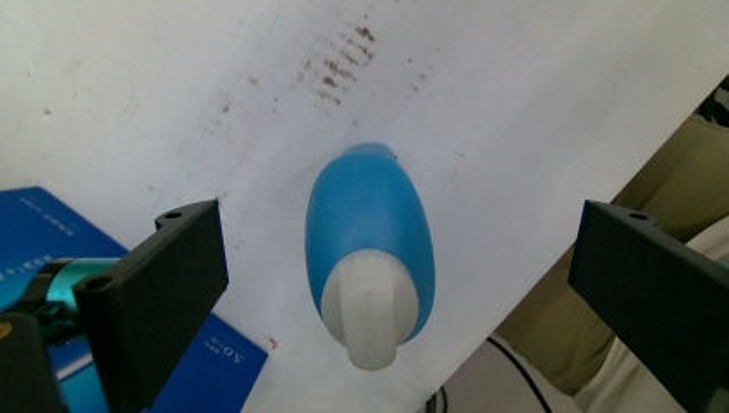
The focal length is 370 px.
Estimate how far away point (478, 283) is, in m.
0.317
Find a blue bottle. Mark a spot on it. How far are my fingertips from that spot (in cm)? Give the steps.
Where the fingertips would meet: pixel (396, 231), depth ≈ 11.4 cm
Blue bottle: pixel (370, 267), depth ≈ 12.2 cm
Forward = object depth - fingertip depth = 12.2 - 11.4 = 0.8 cm
Right of the fingertips ≈ -0.8 cm
Down from the fingertips ≈ 1.2 cm
Straight-line distance = sqrt(forward^2 + right^2 + down^2) = sqrt(0.8^2 + (-0.8)^2 + 1.2^2) = 1.6 cm
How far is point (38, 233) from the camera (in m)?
0.272
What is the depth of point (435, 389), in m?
0.337
